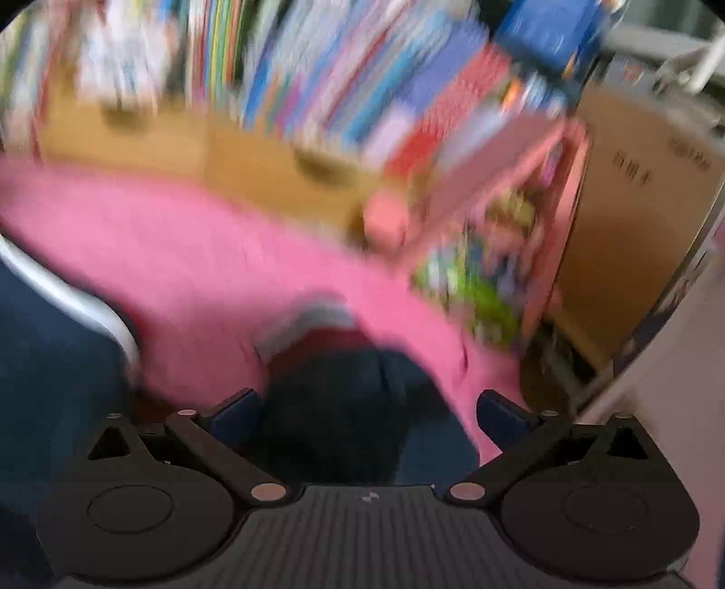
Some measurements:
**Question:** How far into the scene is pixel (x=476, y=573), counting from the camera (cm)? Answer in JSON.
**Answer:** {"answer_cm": 3.6}

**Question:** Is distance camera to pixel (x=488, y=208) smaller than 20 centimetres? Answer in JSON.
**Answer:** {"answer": false}

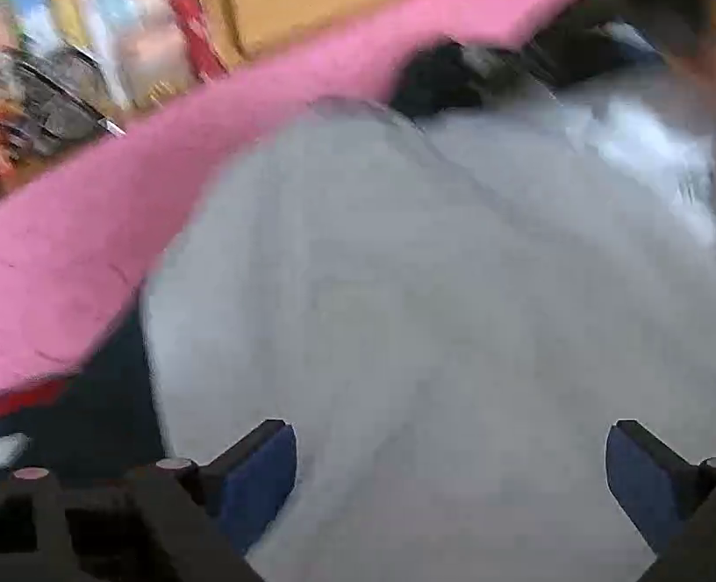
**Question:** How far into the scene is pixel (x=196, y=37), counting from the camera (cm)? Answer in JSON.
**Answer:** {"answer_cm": 47.3}

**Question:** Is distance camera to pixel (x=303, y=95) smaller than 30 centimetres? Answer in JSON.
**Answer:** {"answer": false}

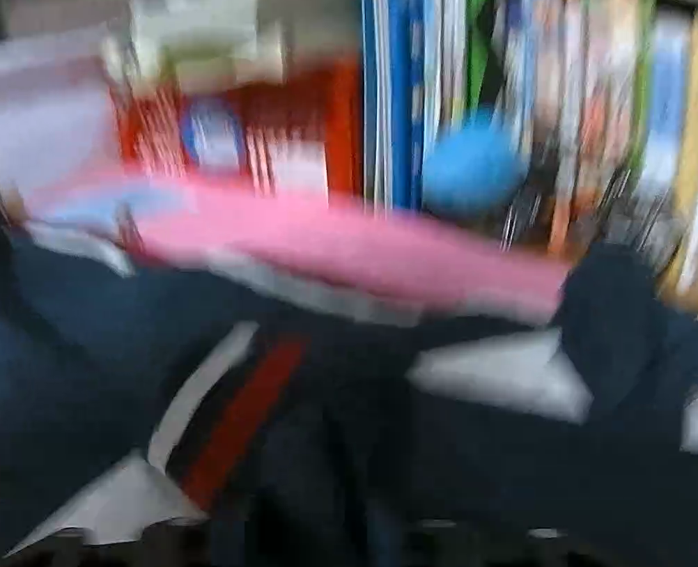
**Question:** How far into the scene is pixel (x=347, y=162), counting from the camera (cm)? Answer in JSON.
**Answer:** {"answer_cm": 41.9}

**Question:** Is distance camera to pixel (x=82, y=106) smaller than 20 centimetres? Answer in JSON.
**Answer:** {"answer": false}

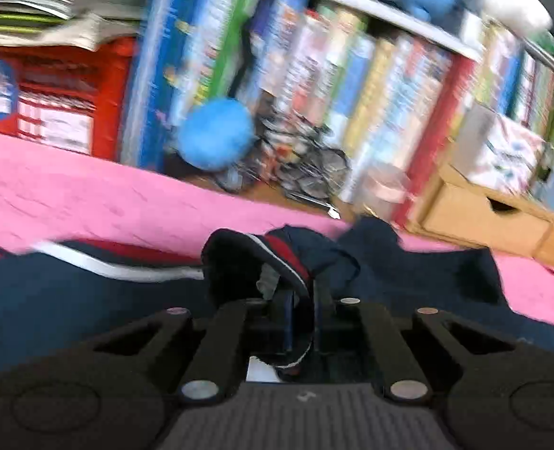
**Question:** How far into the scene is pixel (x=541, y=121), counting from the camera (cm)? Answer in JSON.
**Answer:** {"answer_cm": 41.3}

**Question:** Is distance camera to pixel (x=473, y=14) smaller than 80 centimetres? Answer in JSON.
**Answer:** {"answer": true}

